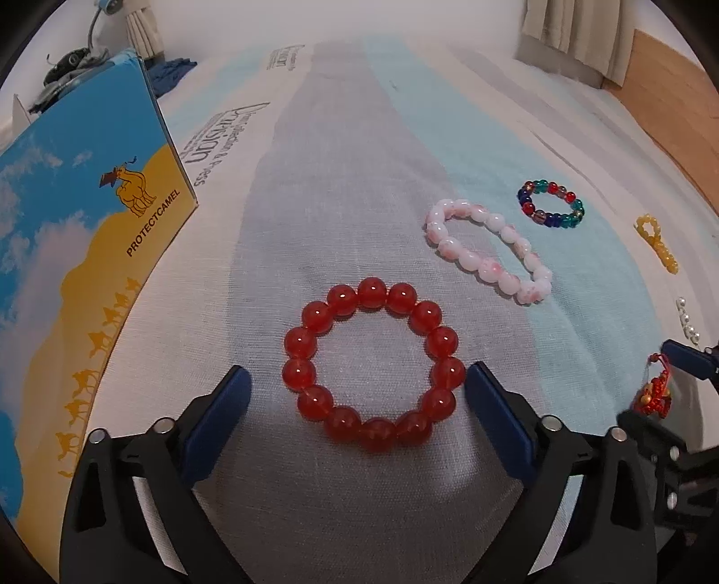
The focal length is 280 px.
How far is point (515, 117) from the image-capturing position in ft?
1.068

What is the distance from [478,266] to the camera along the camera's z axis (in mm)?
133

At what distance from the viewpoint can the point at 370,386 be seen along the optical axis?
0.106 m

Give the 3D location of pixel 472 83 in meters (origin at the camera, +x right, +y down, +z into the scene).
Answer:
(0.255, -0.470, 0.438)

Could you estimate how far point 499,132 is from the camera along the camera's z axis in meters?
0.264

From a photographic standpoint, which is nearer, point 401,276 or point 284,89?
point 401,276

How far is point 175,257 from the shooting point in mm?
142

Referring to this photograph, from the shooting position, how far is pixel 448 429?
3.78 inches

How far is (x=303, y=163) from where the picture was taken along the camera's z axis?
20.1 cm

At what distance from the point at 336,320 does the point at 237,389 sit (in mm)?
52

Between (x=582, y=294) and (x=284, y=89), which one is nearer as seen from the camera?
(x=582, y=294)

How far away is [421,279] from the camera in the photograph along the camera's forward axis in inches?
5.25

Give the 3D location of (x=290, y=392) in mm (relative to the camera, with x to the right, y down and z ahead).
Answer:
(-26, 38, 103)

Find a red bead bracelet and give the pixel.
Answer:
(372,366)

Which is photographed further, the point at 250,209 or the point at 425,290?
the point at 250,209

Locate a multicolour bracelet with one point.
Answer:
[550,205]

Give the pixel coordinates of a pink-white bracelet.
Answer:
(487, 249)

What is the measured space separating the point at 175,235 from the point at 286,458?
15.1cm

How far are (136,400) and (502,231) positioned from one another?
0.736 ft

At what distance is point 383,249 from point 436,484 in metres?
0.114
